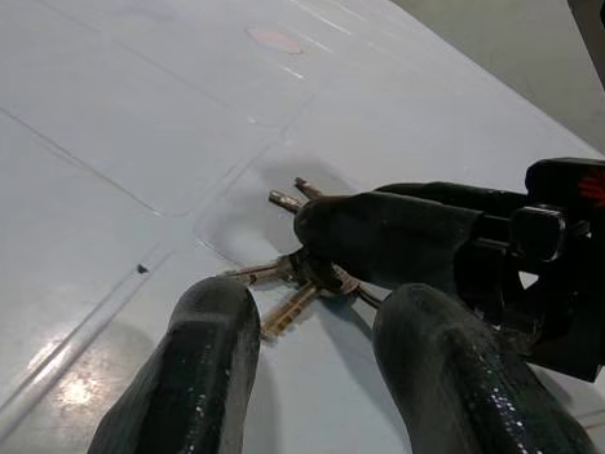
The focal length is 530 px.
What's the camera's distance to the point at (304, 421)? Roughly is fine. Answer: The point at (304, 421) sits about 13 centimeters away.
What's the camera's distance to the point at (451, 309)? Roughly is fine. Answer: The point at (451, 309) sits about 9 centimeters away.
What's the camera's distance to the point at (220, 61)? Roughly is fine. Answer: The point at (220, 61) sits about 35 centimeters away.
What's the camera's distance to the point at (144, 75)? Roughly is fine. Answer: The point at (144, 75) sits about 28 centimeters away.
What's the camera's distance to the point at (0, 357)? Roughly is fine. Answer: The point at (0, 357) sits about 12 centimeters away.
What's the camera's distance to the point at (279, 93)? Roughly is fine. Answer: The point at (279, 93) sits about 34 centimeters away.
